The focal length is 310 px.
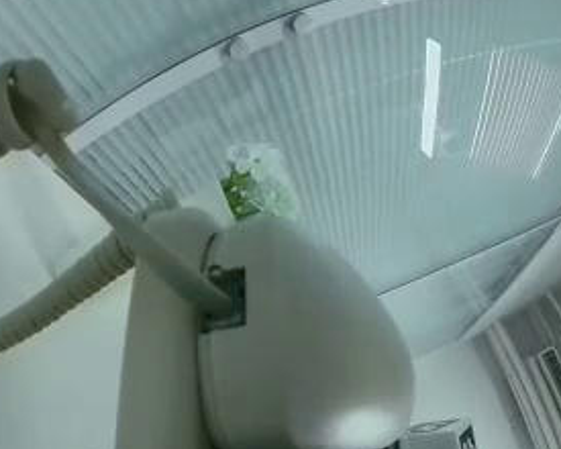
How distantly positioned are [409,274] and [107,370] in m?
1.183

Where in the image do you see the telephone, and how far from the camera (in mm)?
[243,407], 47 mm

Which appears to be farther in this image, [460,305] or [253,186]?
[460,305]

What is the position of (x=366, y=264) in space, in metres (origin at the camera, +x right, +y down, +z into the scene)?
(0.298, 0.130, 1.056)

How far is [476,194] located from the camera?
953mm

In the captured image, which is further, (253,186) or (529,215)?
(529,215)

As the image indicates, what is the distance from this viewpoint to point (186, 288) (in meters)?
0.056

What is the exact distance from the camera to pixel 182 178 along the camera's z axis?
0.572 meters

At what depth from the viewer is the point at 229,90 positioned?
49.1 cm

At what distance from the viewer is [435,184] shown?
0.847 m

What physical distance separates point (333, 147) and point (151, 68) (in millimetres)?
376

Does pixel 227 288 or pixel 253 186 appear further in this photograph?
pixel 253 186

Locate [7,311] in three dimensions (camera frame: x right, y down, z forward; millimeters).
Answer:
(-262, 68, 222)

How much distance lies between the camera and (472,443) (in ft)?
0.659

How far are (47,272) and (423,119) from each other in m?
0.741

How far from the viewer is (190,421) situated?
4.5 cm

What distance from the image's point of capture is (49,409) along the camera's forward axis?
0.210 metres

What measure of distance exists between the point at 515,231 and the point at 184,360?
1.632m
